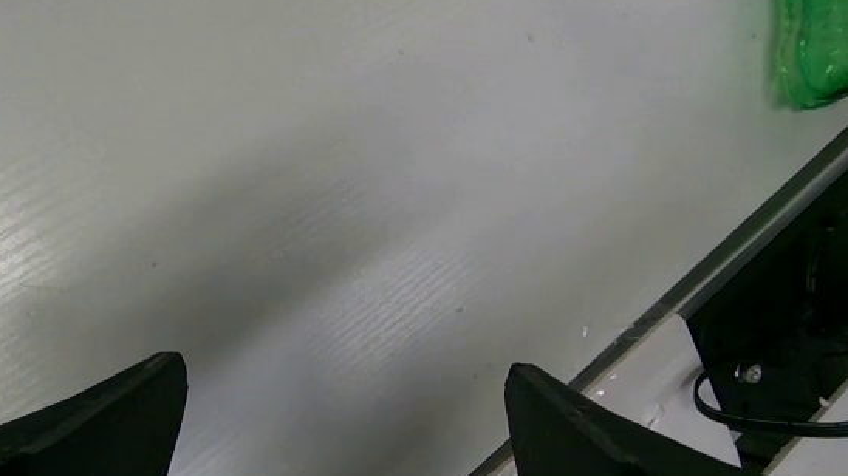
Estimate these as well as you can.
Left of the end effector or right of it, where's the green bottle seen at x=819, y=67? right
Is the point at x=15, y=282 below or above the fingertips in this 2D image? above
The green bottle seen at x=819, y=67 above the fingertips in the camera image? yes
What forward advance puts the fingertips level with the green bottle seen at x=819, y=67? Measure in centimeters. 19.1
